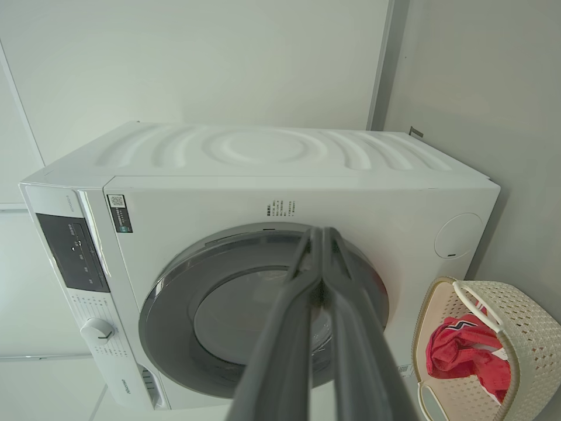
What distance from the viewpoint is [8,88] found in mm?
928

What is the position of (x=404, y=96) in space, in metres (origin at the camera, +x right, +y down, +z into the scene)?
(0.414, -0.382, 0.950)

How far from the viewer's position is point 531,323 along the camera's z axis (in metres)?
0.38

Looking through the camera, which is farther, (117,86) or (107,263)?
(117,86)

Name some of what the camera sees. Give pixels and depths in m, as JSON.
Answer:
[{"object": "door", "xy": [171, 316], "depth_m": 0.526}]

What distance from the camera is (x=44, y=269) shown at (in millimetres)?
1192

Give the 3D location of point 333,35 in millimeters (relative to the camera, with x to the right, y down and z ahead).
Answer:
(159, -518, 874)

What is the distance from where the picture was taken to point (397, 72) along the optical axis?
92.8 cm

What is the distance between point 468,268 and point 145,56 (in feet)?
3.37

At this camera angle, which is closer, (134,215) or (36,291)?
(134,215)

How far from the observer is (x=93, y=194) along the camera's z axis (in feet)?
1.49

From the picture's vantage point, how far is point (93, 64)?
90.8 cm

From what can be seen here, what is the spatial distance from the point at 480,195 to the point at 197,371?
65.3 centimetres

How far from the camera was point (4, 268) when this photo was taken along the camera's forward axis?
1.21 m

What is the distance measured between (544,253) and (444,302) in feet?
0.61

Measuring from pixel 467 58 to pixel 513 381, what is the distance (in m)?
0.69

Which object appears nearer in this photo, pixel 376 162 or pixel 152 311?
pixel 152 311

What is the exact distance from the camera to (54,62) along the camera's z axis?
904 mm
